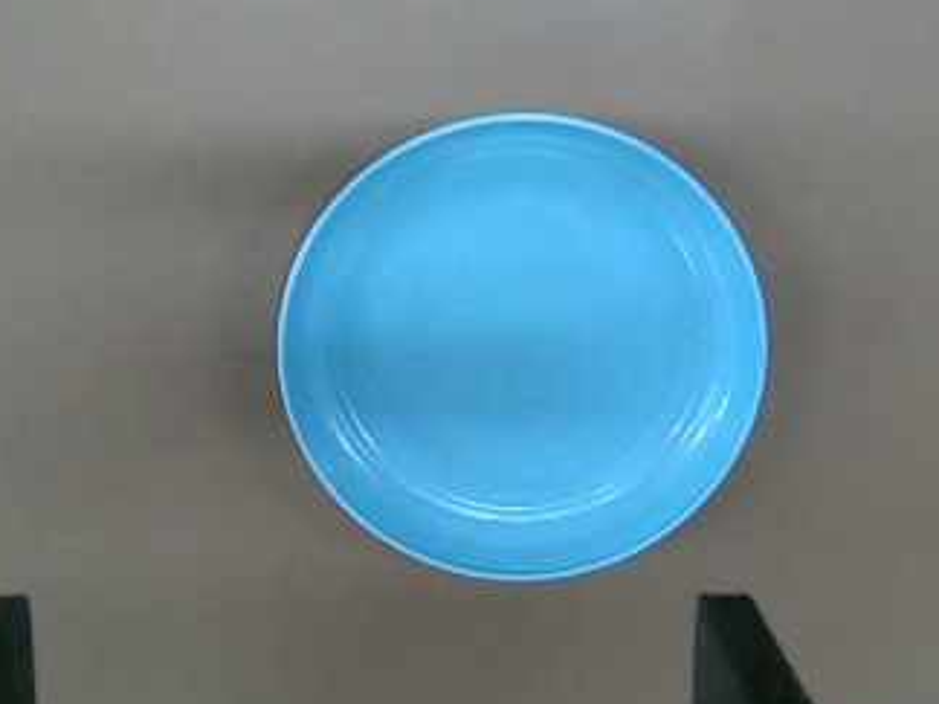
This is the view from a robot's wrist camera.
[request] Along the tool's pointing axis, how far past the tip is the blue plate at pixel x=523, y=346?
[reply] Something like 0.309 meters.
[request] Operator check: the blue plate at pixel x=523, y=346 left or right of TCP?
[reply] Confirmed: right.
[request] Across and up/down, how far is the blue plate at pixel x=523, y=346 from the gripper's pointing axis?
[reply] Shift 0.046 meters to the right and 0.028 meters down.
